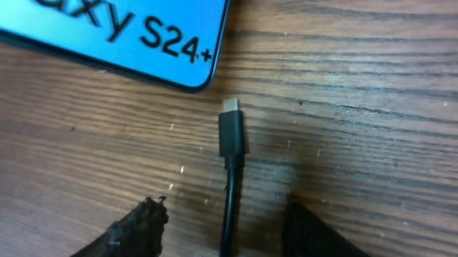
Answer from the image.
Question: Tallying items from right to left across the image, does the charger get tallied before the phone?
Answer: Yes

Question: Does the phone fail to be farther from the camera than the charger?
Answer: Yes

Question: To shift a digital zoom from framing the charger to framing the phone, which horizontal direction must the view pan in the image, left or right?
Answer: Left

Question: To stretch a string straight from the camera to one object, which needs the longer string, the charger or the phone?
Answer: The charger

